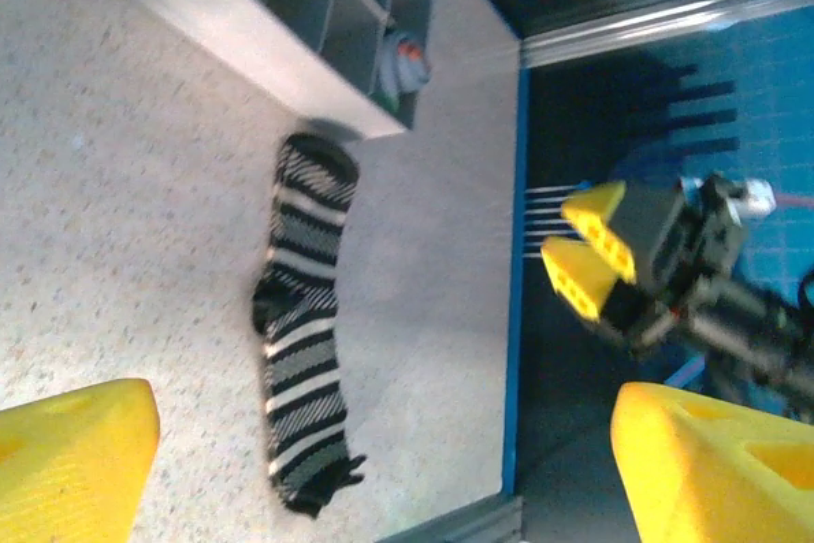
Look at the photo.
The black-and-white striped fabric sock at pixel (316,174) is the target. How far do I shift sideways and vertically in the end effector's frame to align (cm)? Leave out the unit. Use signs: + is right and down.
-5.8, 10.1

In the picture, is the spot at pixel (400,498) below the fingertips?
yes

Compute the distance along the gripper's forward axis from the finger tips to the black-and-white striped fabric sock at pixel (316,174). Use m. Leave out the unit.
0.347

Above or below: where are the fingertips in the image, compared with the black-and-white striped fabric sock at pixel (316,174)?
below

